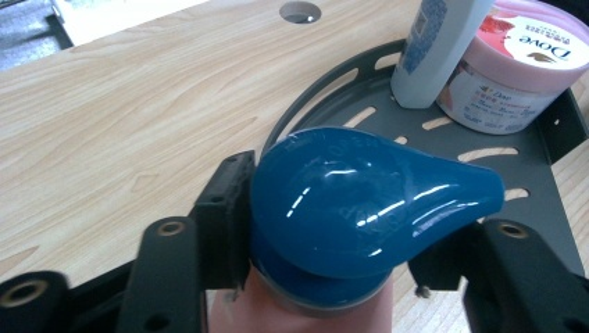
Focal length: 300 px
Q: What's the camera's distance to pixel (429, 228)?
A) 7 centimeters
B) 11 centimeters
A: A
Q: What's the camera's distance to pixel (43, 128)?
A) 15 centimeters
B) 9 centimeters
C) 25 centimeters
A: C
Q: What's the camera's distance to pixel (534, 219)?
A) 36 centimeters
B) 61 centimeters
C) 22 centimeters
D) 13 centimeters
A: C
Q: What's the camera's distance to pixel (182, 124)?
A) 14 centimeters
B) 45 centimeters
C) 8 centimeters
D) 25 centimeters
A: D
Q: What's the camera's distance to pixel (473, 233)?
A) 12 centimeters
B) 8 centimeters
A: B
